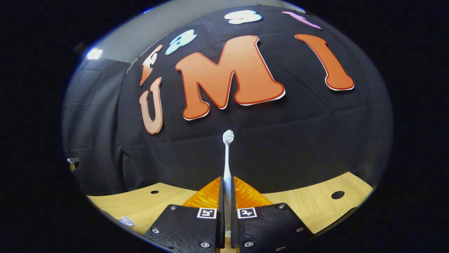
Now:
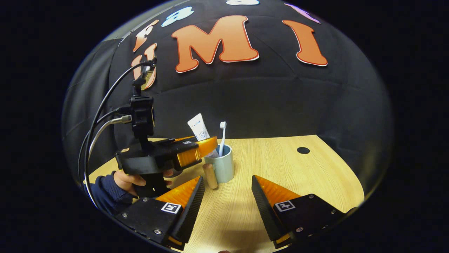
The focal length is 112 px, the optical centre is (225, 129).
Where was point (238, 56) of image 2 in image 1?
[259, 94]
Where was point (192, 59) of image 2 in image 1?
[201, 102]
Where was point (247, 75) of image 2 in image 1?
[274, 121]
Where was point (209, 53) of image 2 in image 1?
[222, 93]
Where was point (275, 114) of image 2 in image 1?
[309, 166]
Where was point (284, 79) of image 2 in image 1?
[318, 119]
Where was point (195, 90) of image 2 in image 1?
[209, 142]
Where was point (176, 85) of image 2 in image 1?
[186, 135]
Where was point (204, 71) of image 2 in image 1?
[218, 118]
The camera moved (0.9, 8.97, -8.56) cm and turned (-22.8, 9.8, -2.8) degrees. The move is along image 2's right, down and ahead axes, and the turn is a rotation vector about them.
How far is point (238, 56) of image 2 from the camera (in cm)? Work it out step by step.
Match in image 1: (259, 94)
Lens distortion: too large to triangulate
Estimated depth ~ 32.4 cm
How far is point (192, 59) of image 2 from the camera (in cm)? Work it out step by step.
Match in image 1: (201, 102)
Lens distortion: too large to triangulate
Estimated depth ~ 36.0 cm
